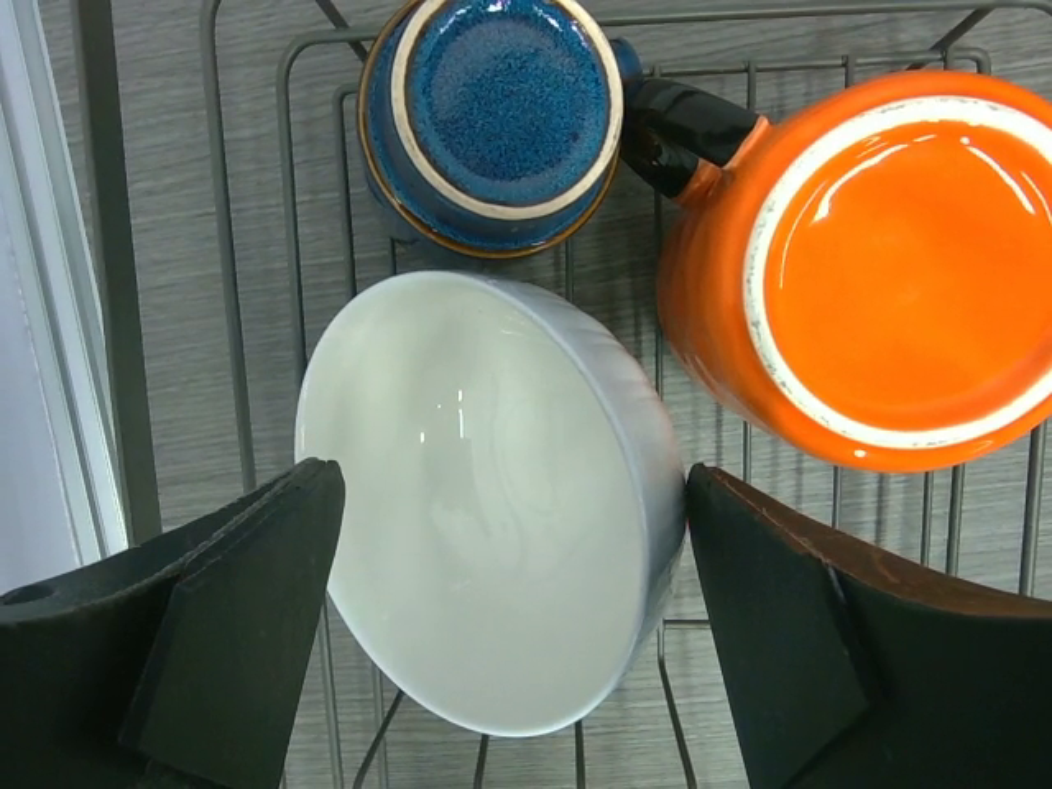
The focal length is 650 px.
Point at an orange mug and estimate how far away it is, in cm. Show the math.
Position in the image: (857, 275)
Edge pixels: (836, 96), (836, 462)
Apparent size = 462 − 96 = 366 px
True size ≈ 7.4 cm
Depth = focal length × true size ÷ apparent size = 650 × 7.4 ÷ 366 = 13.1 cm
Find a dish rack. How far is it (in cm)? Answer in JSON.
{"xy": [947, 53], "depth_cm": 21.9}
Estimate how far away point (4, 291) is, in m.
0.279
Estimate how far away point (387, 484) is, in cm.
17.2
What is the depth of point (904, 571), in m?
0.086
